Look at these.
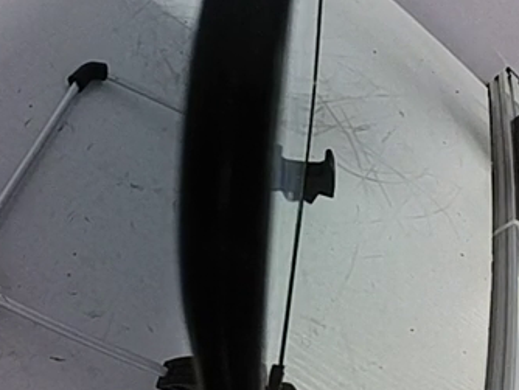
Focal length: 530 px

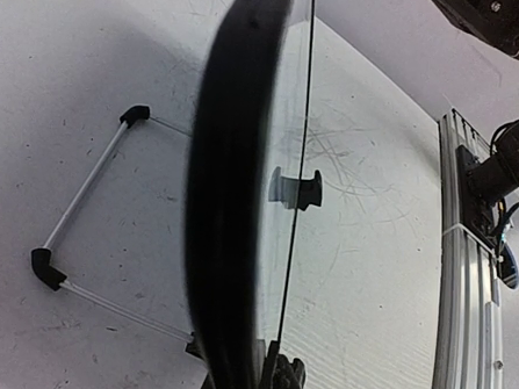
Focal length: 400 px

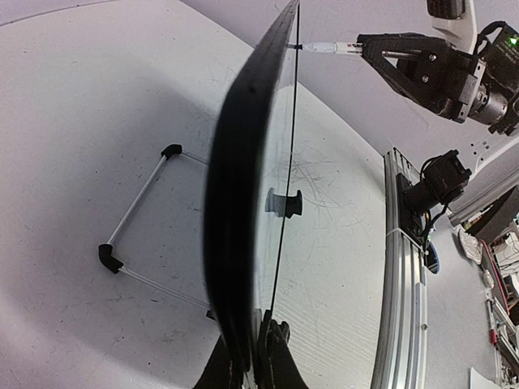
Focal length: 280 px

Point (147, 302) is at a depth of one hundred ninety-seven millimetres.
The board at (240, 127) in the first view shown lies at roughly forty-six millimetres from the camera.
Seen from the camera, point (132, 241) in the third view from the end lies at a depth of two hundred sixty millimetres.
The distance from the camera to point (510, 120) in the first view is six hundred six millimetres.
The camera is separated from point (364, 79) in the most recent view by five hundred ninety-two millimetres.
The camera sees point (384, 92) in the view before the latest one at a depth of five hundred ninety-seven millimetres.
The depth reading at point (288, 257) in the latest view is three hundred four millimetres.
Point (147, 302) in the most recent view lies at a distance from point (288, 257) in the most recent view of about one hundred sixty-five millimetres.
